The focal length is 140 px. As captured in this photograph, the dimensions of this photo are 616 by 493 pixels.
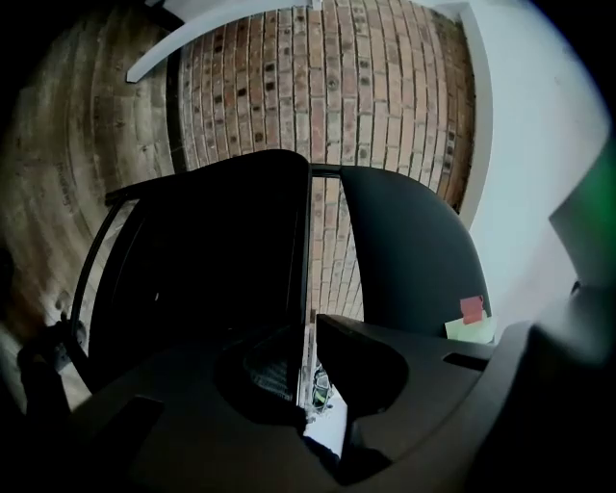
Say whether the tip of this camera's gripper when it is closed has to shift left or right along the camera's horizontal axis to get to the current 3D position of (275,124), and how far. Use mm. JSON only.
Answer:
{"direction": "left", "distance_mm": 124}

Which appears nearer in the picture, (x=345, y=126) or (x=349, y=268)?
(x=345, y=126)

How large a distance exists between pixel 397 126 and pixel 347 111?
0.198 metres

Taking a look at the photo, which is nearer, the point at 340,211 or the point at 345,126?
the point at 345,126

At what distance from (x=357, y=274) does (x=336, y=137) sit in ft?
2.245

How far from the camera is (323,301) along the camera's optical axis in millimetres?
947

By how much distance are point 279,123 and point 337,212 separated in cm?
42.1

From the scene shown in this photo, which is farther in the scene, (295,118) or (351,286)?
(351,286)

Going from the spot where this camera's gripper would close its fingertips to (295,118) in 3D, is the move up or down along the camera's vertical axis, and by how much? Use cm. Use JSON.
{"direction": "up", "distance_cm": 51.1}

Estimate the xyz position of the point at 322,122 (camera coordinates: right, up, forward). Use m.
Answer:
(0.058, 0.438, 0.431)

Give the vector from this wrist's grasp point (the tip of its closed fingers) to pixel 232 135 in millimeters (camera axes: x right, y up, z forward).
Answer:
(-308, 494, 357)

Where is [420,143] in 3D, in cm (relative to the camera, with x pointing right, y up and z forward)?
(44.9, 39.9, 42.0)

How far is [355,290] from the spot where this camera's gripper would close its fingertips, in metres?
0.845

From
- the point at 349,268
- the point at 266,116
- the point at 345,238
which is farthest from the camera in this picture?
the point at 349,268

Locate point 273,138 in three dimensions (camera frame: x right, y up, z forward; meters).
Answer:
(-0.125, 0.402, 0.472)

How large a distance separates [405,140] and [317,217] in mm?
485

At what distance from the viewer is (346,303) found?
3.100 feet

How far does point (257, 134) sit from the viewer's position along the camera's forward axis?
0.465 m

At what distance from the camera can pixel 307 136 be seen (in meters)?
0.462

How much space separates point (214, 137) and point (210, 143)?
0.035 meters

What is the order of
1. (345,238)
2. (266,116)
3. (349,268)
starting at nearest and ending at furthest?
(266,116) → (345,238) → (349,268)

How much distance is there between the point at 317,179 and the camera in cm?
54.5

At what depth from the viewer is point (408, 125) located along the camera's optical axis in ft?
1.286

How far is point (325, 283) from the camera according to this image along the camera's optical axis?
0.848 metres

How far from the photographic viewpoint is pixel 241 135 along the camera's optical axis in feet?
1.534

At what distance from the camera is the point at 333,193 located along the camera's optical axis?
0.568m

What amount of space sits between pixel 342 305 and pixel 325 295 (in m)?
0.170
